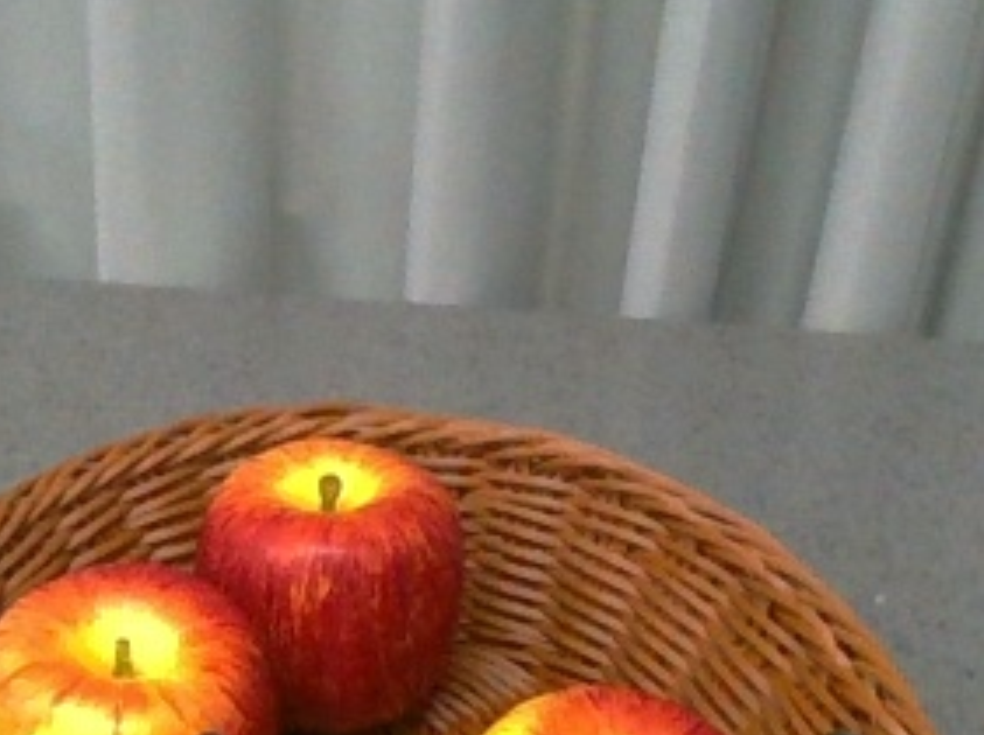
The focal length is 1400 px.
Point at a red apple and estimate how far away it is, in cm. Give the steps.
Pixel: (330, 537)
Opposite edges: (278, 448), (419, 702)
Size in the image = √((419 - 278)² + (702 - 448)²) = 291 px
Physical size ≈ 7.4 cm
Distance = focal length × physical size / size in the image = 1400 × 7.4 / 291 = 35.6 cm
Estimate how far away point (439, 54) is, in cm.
58.4
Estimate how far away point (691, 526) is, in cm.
36.6
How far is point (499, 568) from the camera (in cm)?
39.8
